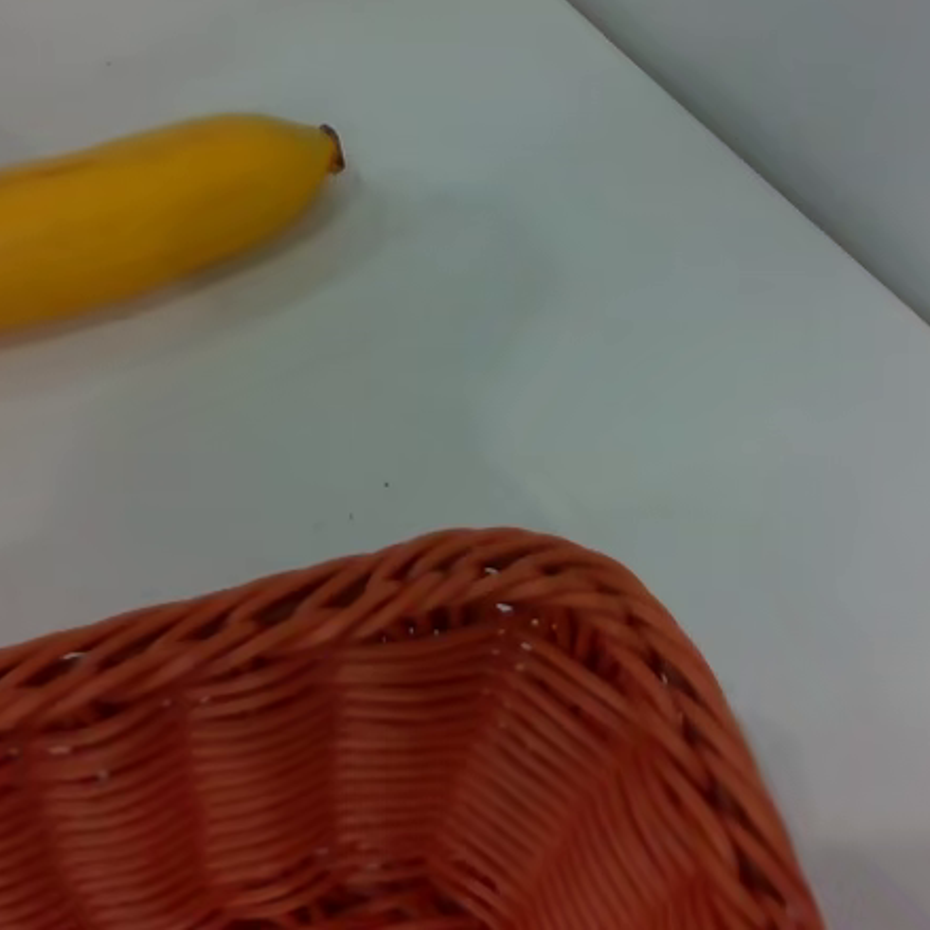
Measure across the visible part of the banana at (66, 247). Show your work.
Physical size ≈ 4.0 cm
Endpoints: (51, 159), (79, 317)
Apparent size = √((79 - 51)² + (317 - 159)²) = 160 px
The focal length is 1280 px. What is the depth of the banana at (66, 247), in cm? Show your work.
Distance from the camera = focal length · physical size / apparent size = 1280 · 4.0 / 160 = 32.0 cm
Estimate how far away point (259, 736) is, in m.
0.22
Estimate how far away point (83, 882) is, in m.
0.23
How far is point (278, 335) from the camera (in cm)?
34.3
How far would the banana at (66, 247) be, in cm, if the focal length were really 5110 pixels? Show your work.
Distance from the camera = focal length · physical size / apparent size = 5110 · 4.0 / 160 = 127.8 cm
